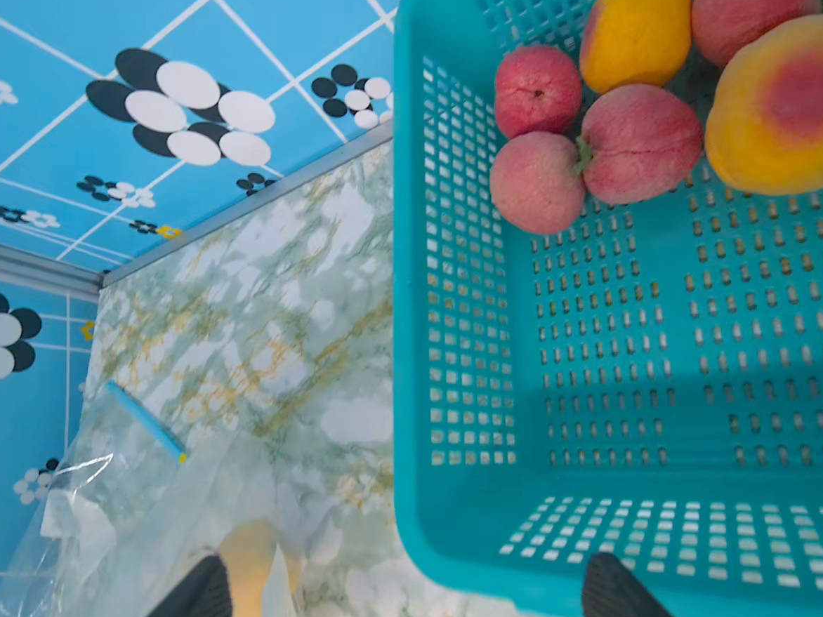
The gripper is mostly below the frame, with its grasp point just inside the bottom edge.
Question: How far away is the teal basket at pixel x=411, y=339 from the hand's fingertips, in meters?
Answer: Roughly 0.168 m.

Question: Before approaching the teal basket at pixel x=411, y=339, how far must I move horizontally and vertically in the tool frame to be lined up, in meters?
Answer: Right 0.008 m and down 0.040 m.

